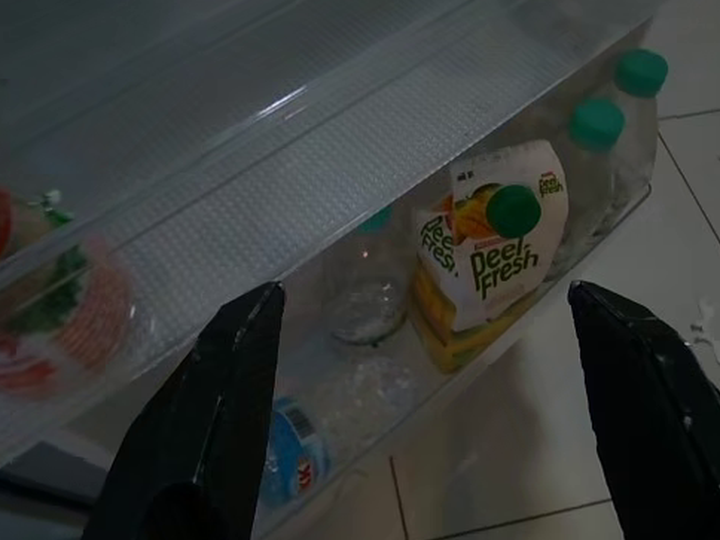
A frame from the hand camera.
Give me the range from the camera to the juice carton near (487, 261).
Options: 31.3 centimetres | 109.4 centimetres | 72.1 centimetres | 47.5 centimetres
31.3 centimetres
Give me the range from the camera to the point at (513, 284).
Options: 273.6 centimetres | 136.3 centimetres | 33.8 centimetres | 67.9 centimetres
33.8 centimetres
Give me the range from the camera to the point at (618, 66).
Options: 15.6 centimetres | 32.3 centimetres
32.3 centimetres
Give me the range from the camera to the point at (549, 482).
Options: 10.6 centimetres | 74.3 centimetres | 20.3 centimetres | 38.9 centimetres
74.3 centimetres
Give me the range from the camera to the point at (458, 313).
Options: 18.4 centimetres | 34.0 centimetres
34.0 centimetres
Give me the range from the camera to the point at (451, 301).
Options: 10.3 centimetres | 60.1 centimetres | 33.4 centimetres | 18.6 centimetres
33.4 centimetres
